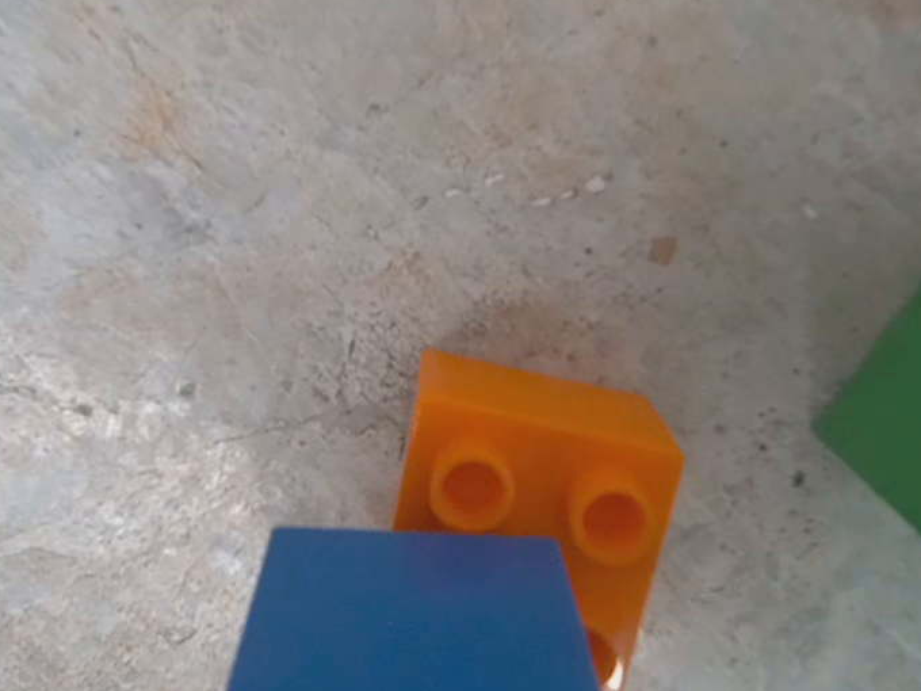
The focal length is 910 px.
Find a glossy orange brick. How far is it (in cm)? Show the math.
Location: (537, 454)
Endpoints: (398, 501), (658, 559)
Apparent size = sqrt((658 - 398)^2 + (559 - 501)^2) = 266 px
True size ≈ 3.1 cm
Depth = focal length * true size / apparent size = 910 * 3.1 / 266 = 10.6 cm
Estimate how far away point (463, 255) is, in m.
0.120
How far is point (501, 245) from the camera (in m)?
0.120
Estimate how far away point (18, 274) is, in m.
0.124
